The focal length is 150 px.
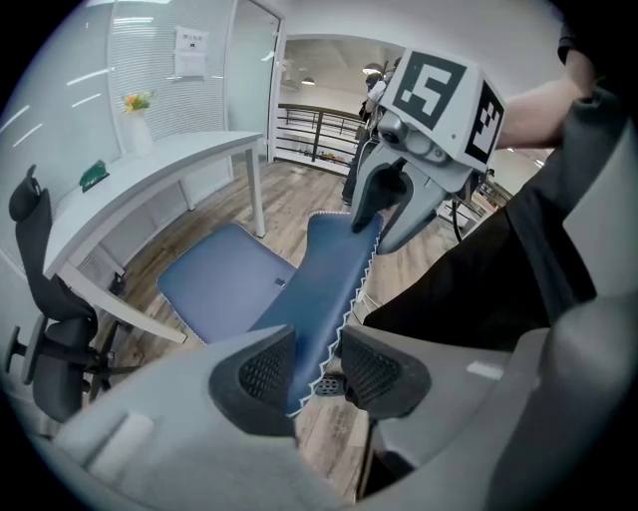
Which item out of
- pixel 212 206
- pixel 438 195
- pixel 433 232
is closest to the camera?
pixel 438 195

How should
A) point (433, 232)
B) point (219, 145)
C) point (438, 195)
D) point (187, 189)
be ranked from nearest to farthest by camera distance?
point (438, 195), point (219, 145), point (187, 189), point (433, 232)

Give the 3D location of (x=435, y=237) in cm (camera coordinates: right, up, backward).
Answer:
(154.6, 20.7, -167.8)

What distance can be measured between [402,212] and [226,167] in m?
2.167

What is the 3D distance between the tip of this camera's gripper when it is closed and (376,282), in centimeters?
107.8

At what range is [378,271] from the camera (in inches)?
45.24

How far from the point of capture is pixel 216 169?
1.443 metres

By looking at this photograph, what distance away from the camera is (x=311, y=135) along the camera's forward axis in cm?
217.2

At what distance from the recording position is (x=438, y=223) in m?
1.961

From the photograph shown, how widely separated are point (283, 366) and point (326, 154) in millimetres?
2957

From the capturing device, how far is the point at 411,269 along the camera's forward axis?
48.07 inches

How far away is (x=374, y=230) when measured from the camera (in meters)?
0.175

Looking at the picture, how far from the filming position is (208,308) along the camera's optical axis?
0.397 meters

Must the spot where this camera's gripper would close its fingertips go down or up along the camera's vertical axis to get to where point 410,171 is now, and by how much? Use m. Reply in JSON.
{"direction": "up", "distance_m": 0.133}

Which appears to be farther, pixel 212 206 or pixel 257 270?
pixel 212 206

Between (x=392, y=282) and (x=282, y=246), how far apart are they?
91.3 cm

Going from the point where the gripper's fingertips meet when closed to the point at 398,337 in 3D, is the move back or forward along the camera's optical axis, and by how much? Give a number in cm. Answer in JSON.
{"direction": "back", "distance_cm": 4.3}

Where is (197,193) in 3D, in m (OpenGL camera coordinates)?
(-1.320, 0.657, -1.325)

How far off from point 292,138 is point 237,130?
1.089 m

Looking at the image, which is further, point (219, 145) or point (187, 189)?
point (187, 189)

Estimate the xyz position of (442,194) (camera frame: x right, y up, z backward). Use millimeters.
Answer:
(107, 51, -103)

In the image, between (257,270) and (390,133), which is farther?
(257,270)

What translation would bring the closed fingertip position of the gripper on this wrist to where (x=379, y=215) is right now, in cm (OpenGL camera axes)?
(7.8, 10.6, -8.9)

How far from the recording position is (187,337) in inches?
24.04

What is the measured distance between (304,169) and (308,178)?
1.240 feet

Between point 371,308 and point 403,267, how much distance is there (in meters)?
0.539

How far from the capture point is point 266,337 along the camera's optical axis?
7.3 centimetres
